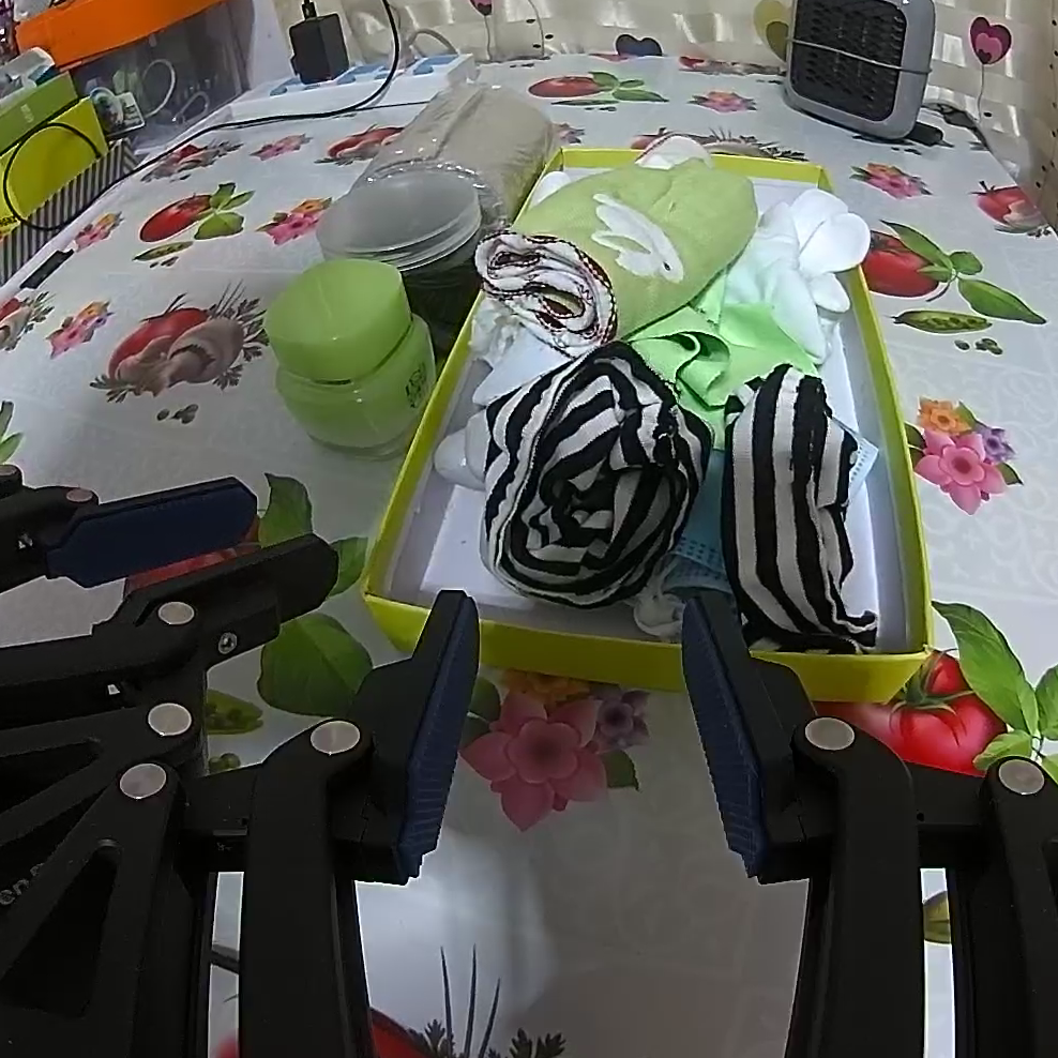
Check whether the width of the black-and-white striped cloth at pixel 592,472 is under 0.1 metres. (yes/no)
Yes.
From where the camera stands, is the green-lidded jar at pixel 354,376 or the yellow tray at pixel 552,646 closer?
In the depth comparison of the green-lidded jar at pixel 354,376 and the yellow tray at pixel 552,646, the closer one is the yellow tray.
